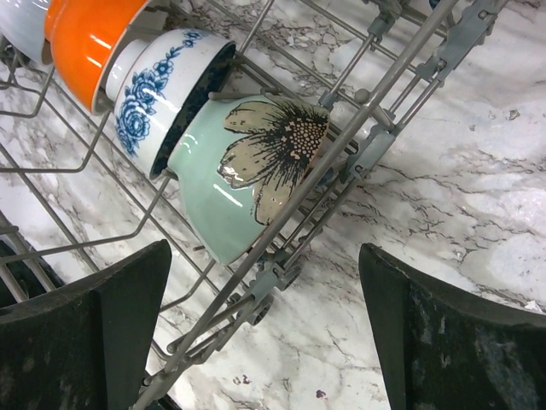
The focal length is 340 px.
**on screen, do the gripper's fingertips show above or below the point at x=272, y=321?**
The gripper's fingertips appear above the point at x=272, y=321 in the photo.

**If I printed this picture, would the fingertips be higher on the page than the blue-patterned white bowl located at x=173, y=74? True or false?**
False.

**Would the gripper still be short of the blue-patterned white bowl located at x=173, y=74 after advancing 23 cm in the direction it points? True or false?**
false

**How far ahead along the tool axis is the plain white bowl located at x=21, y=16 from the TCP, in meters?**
Roughly 0.192 m ahead of the tips.

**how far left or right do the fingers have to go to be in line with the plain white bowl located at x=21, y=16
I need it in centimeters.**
Close to 18.6 cm left.

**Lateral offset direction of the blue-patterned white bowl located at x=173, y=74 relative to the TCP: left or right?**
Confirmed: left.

